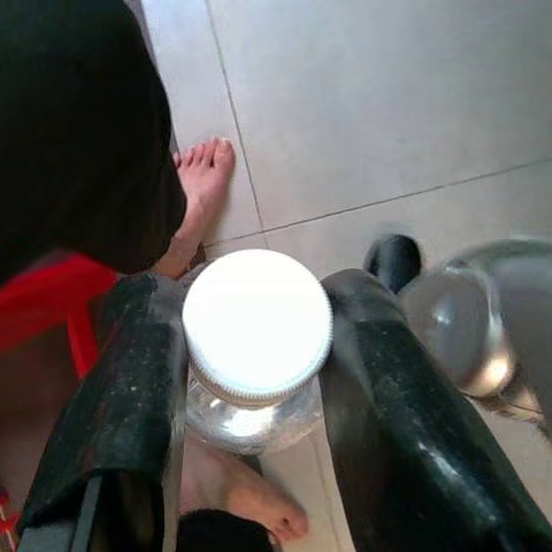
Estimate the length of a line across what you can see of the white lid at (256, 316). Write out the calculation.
True span ~ 2.9 cm
Opposite edges: (243, 251), (274, 402)
Span in pixels = sqrt((274 - 243)**2 + (402 - 251)**2) = 154 px
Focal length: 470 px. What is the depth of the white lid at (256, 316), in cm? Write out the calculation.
Distance = focal length * true span / span in pixels = 470 * 2.9 / 154 = 8.9 cm
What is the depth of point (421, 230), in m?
0.624
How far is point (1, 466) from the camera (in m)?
0.845
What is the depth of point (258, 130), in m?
0.657
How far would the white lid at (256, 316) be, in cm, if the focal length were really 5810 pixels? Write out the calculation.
Distance = focal length * true span / span in pixels = 5810 * 2.9 / 154 = 109.4 cm
